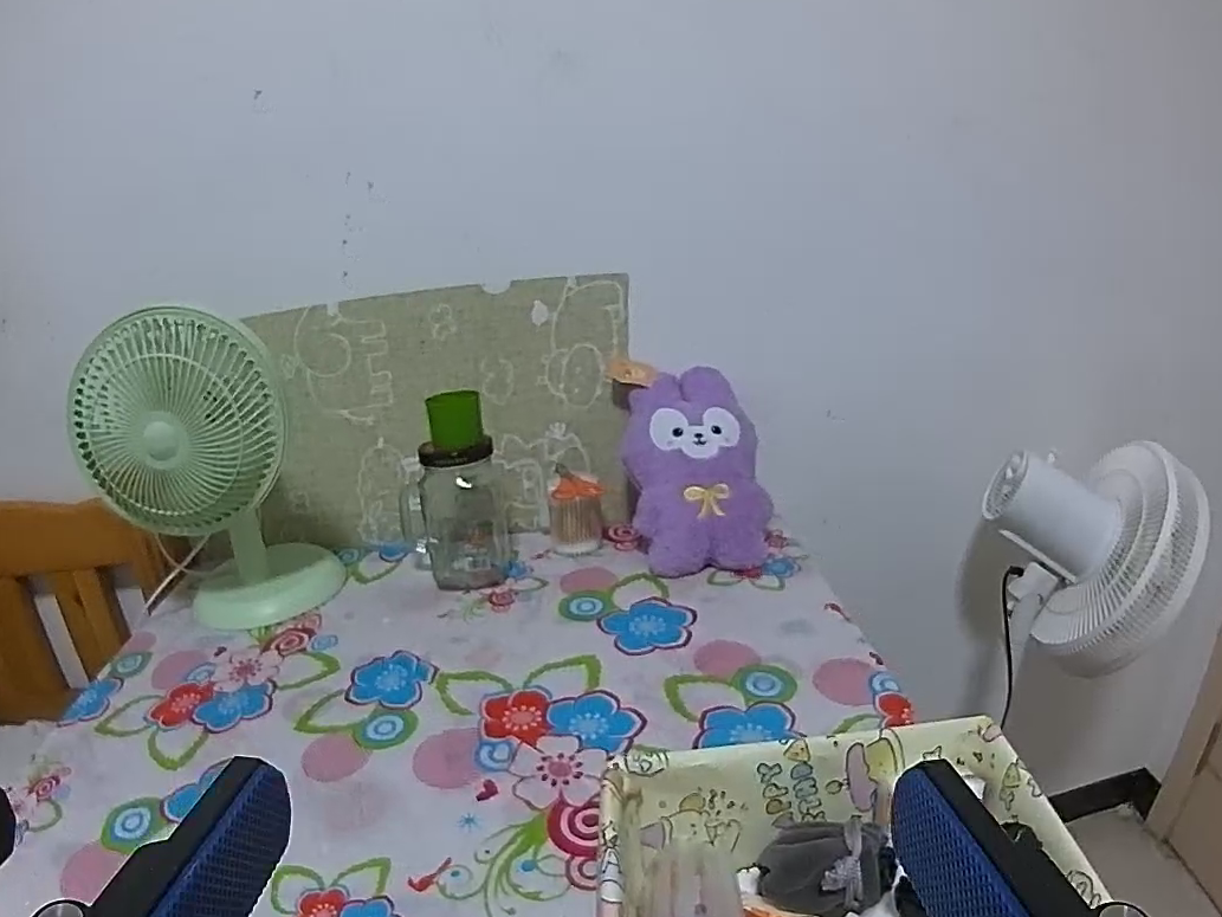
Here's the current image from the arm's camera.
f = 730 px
> I'm about to grab the purple plush toy. How wide is it, in cm? A rough figure will do. Say it as you would aloud.
twelve centimetres
> Estimate how far from the lens the purple plush toy is. (Unit: cm) A rough figure will do. Say it as you would aloud.
seventy centimetres
> Judging from the image, how far is the white fan at x=1116, y=540 from the purple plush toy at x=689, y=449, in cm? A rough figure will do. Say it as you would aloud.
fifty centimetres
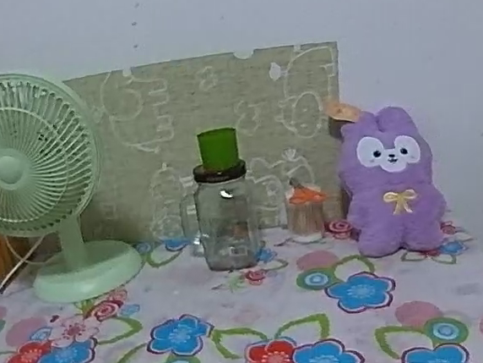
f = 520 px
> I'm about to grab the purple plush bunny. How wide is it, in cm? A rough figure will do. Say it as you would aloud.
twelve centimetres
> Estimate how far from the lens the purple plush bunny is. (Unit: cm) A rough figure will do. Say it as you would aloud.
sixty-eight centimetres
